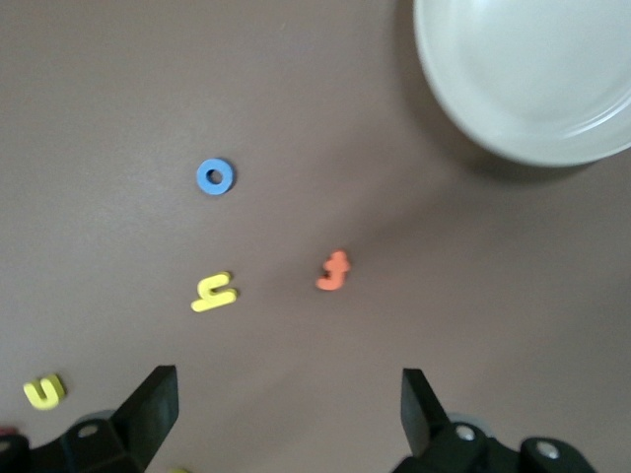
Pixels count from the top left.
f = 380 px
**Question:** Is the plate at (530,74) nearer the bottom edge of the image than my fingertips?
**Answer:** no

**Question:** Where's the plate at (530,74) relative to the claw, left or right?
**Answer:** right

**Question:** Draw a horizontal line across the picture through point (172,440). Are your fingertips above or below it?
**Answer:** above

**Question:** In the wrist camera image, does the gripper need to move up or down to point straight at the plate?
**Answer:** up

